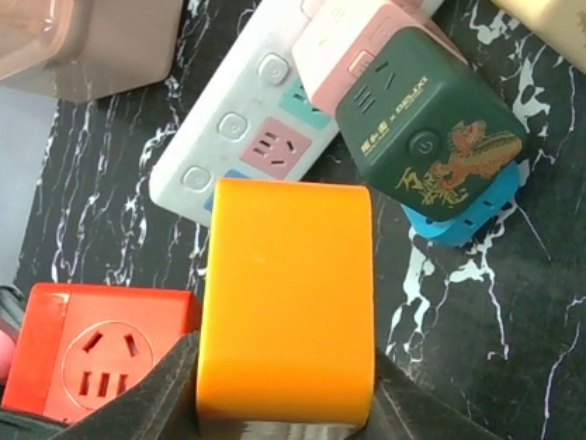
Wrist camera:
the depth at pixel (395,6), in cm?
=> Somewhere near 27.7 cm.
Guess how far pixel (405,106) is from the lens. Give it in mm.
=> Approximately 248 mm.
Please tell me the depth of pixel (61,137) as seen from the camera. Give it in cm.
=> 72.7 cm or so.
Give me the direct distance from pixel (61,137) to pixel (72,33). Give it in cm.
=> The distance is about 27.7 cm.
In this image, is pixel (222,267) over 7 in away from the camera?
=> nope
